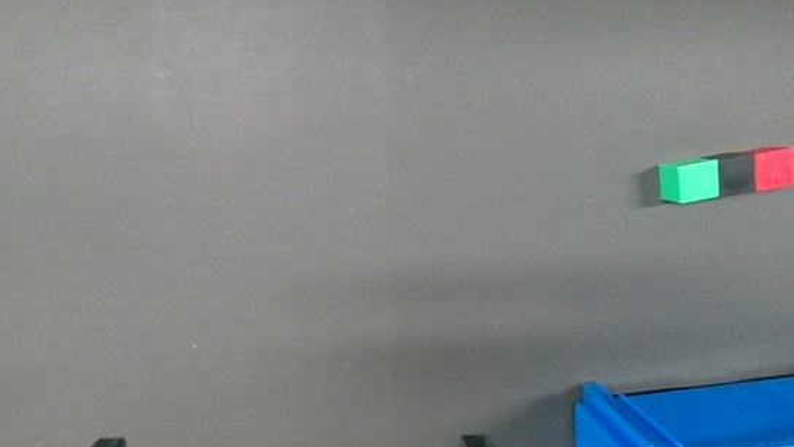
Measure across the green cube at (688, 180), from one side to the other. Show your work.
Actual size ≈ 3.9 cm
Edge pixels: (687, 159), (691, 202)
Size in the image = √((691 - 687)² + (202 - 159)²) = 43 px
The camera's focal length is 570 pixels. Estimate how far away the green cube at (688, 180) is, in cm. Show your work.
Depth = focal length · actual size / size in the image = 570 · 3.9 / 43 = 51.7 cm
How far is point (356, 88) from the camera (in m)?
0.531
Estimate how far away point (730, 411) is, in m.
0.528
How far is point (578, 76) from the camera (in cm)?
52.9
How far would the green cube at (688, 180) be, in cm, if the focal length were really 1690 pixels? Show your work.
Depth = focal length · actual size / size in the image = 1690 · 3.9 / 43 = 153.3 cm
